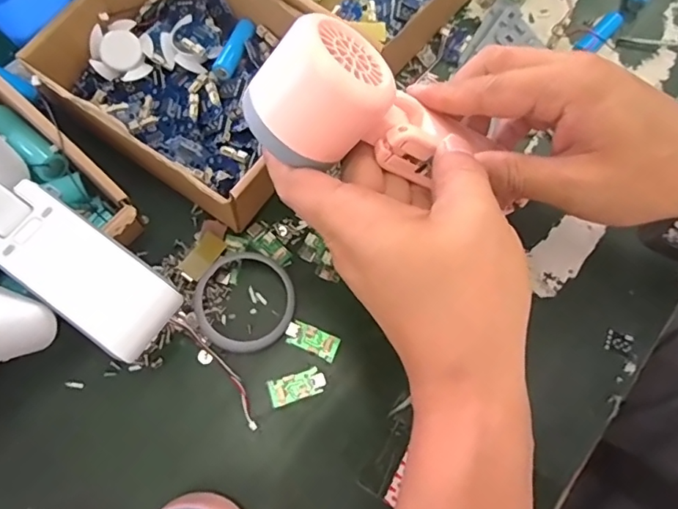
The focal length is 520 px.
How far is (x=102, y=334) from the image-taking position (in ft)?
0.811

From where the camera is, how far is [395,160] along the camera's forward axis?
0.267 meters

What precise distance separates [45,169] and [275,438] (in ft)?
0.670

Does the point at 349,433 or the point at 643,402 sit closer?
the point at 349,433

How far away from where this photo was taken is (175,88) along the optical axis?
0.346m

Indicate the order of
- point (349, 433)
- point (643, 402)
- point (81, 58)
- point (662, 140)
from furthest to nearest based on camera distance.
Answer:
point (643, 402), point (81, 58), point (349, 433), point (662, 140)

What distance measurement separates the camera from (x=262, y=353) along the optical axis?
31.4 cm

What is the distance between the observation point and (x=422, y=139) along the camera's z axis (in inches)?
10.17

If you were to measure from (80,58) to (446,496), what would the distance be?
33.1cm

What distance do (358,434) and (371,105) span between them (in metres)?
0.183

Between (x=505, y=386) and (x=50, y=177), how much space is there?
27.1 centimetres

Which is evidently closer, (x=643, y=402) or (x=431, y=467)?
(x=431, y=467)

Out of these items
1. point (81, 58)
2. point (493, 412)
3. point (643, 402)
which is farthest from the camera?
point (643, 402)

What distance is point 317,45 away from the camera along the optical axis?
214mm

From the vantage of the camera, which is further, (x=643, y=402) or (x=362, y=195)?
(x=643, y=402)

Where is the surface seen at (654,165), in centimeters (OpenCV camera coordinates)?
(14.4, -4.1, 24.0)

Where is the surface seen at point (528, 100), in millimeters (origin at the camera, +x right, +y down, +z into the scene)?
(91, -74, 248)

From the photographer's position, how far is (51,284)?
249mm

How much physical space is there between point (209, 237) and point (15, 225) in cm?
10.6

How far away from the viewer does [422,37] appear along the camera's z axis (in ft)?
1.279

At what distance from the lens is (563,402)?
1.039ft

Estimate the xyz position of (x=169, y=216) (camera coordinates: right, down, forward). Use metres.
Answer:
(-0.111, -0.025, 0.337)
